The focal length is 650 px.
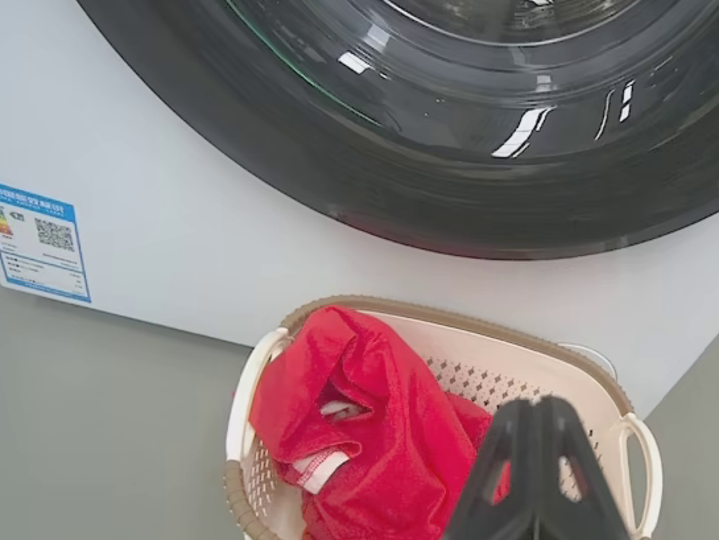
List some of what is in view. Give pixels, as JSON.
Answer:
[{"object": "basket", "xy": [271, 536]}]

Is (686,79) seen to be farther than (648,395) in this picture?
No

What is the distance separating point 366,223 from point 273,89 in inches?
3.90

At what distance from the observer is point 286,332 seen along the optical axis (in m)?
0.480

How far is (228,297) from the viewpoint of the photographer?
0.574 metres

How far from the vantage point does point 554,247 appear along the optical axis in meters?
0.414

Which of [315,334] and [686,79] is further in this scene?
[315,334]

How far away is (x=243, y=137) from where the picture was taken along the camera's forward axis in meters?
0.412

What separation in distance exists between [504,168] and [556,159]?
0.032m

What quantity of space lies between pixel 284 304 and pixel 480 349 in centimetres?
16.5

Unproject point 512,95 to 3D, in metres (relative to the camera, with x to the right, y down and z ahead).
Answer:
(0.094, -0.108, 0.399)

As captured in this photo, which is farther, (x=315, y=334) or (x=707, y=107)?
(x=315, y=334)

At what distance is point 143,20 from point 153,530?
349mm

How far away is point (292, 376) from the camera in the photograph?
457 millimetres

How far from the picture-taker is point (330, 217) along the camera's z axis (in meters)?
0.490

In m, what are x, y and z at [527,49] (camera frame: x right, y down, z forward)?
(0.103, -0.138, 0.398)

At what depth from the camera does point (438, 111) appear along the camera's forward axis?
1.297ft

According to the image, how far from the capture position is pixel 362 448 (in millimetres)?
459
